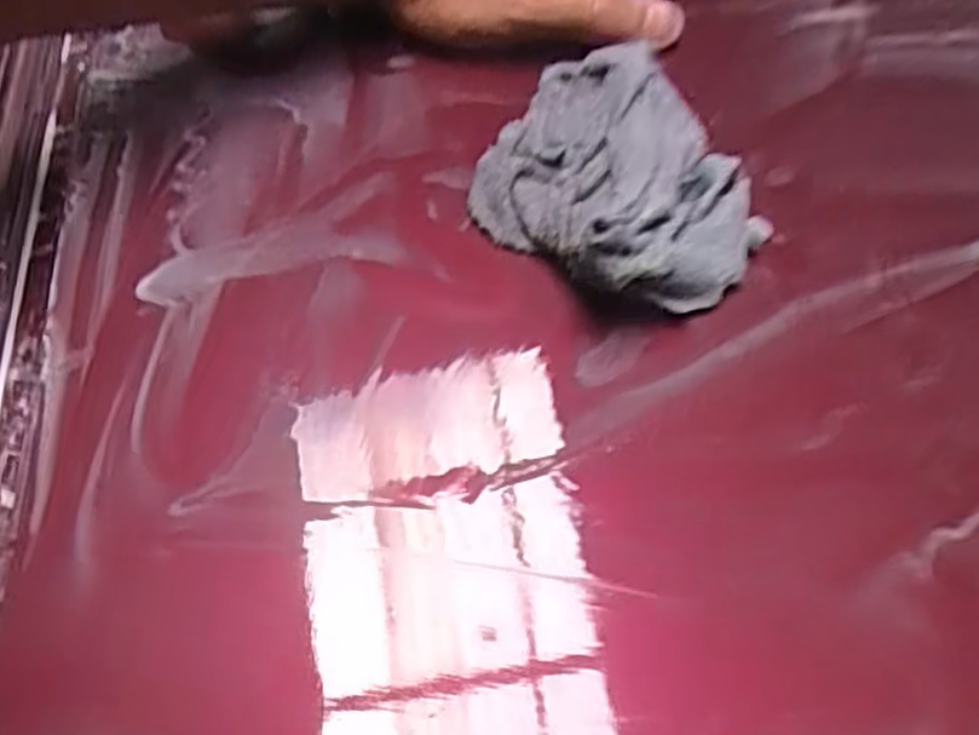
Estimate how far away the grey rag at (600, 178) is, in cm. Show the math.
Opposite edges: (512, 120), (737, 284)
True span ≈ 10.3 cm
Span in pixels = sqrt((737 - 512)^2 + (284 - 120)^2) = 278 px
Focal length ≈ 880 px
Depth = focal length * true span / span in pixels = 880 * 10.3 / 278 = 32.6 cm
